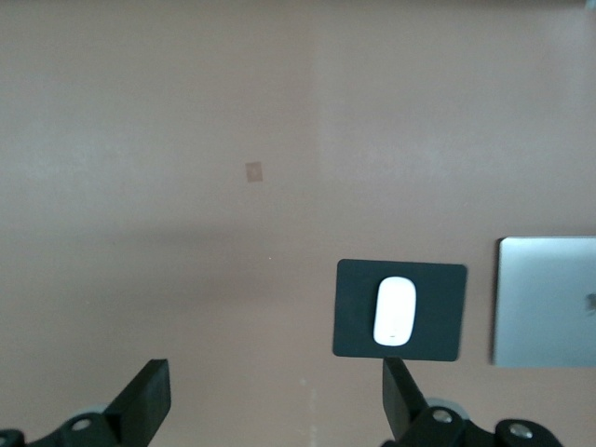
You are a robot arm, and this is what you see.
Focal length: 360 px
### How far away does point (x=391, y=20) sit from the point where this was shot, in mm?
about 526 mm

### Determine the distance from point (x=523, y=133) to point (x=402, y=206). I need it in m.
about 0.212 m

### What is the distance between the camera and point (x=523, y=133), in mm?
about 544 mm

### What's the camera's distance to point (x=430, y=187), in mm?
about 556 mm

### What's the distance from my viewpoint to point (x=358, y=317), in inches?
about 22.9 in

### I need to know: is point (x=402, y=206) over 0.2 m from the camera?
yes

